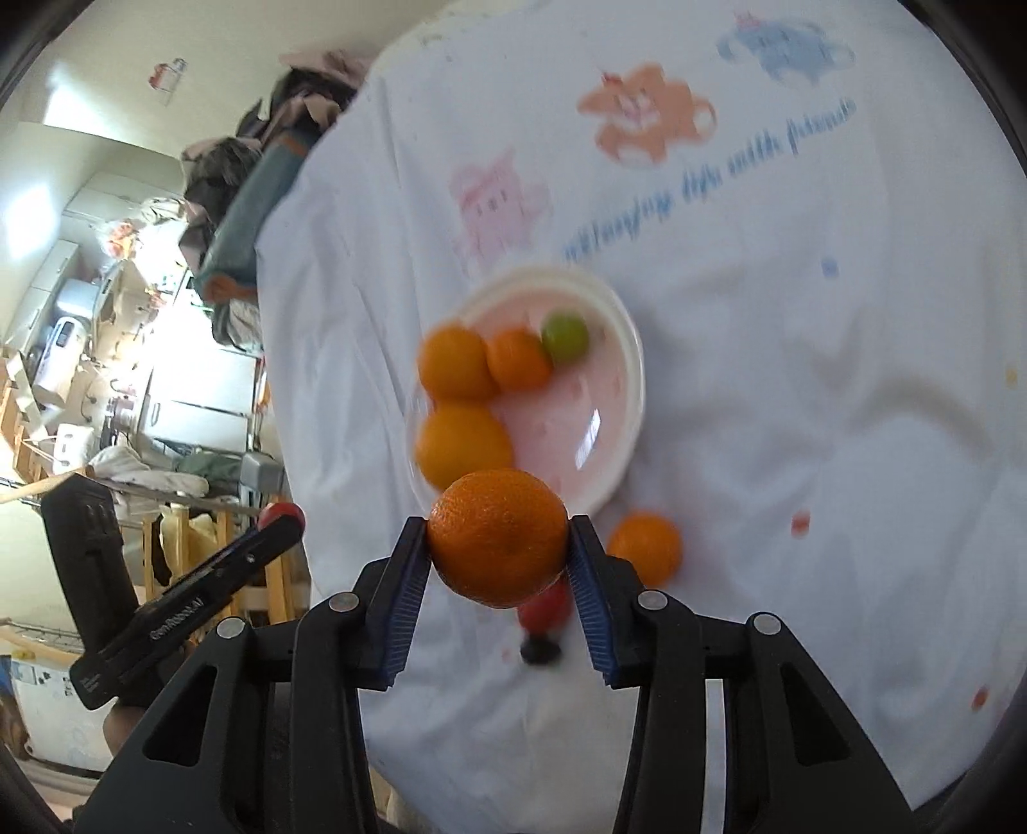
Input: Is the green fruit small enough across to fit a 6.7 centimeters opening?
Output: Yes.
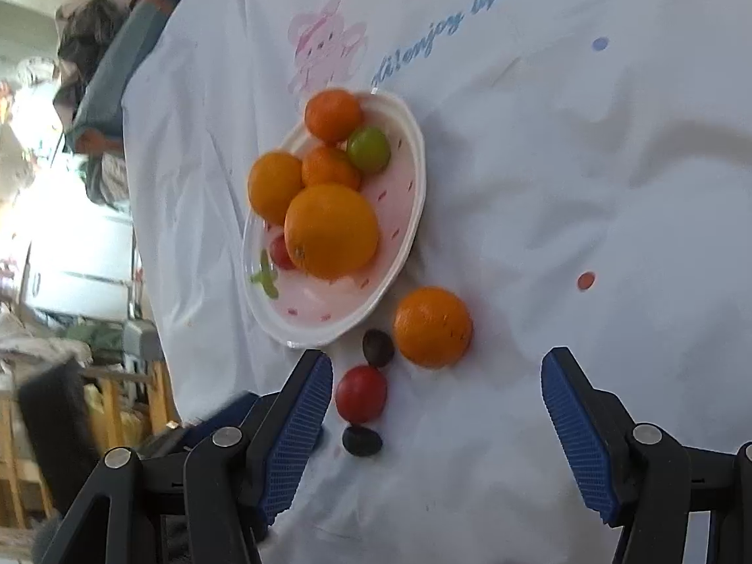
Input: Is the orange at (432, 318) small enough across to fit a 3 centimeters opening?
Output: No.
